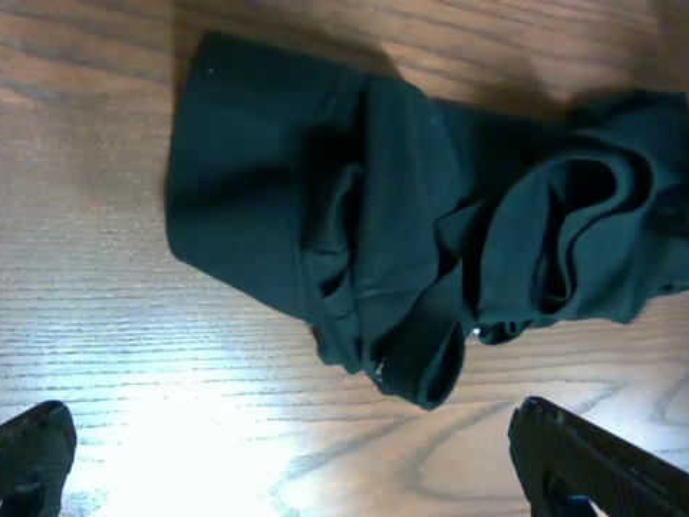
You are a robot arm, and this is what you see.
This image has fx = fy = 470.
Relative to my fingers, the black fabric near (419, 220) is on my right.
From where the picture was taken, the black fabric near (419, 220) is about 22.8 cm away.
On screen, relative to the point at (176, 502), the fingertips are higher.
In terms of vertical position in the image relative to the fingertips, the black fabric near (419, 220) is further up.
